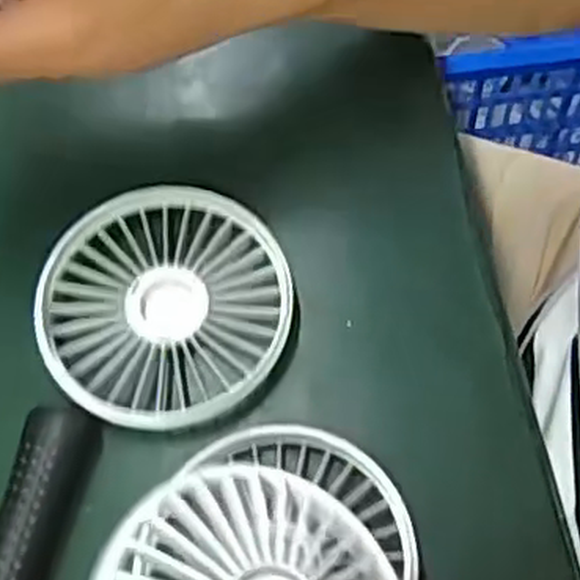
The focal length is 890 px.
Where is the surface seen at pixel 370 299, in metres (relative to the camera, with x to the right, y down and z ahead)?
(0.031, 0.003, 0.339)

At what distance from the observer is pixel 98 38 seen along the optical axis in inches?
10.94

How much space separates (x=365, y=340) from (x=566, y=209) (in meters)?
0.270

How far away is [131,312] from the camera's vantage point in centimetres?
33.0

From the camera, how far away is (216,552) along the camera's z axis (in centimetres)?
23.9

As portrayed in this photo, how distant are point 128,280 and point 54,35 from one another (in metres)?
0.097

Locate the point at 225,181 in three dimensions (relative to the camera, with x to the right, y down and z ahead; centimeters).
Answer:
(-2.8, -5.0, 40.4)

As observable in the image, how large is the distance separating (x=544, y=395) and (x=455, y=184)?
0.302ft

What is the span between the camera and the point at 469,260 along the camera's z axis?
0.341 metres

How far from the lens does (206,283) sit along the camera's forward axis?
333 millimetres

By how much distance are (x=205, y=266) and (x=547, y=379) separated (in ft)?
0.467

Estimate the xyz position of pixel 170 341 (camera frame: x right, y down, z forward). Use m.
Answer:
(-0.042, 0.018, 0.326)

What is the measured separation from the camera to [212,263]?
33.6 centimetres

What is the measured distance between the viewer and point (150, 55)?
0.941 feet

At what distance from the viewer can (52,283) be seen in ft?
1.096

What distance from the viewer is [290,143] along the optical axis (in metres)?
0.398

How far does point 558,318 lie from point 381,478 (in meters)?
0.110

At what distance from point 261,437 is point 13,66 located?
0.473 feet
